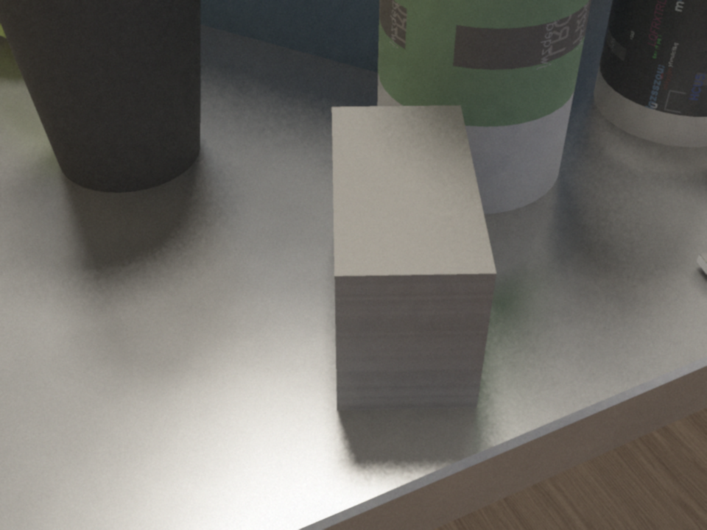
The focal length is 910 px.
Looking at the block @ (408, 260) and the spot at (529, 202), the one further back is the spot at (529, 202).
The camera's distance to the spot at (339, 266) comes out to 0.24 metres.
Of the spot at (374, 330) and the spot at (328, 179), the more remote from the camera is the spot at (328, 179).
The nearer to the camera, of the spot at (475, 406) and the spot at (40, 208), is the spot at (475, 406).
Looking through the camera, the spot at (493, 333) is about 0.30 metres away.
Taking depth into account, the spot at (374, 330) and the spot at (475, 406) are 0.05 metres apart.
The real-world distance between the block @ (408, 260) and the spot at (328, 179) is approximately 0.13 metres.
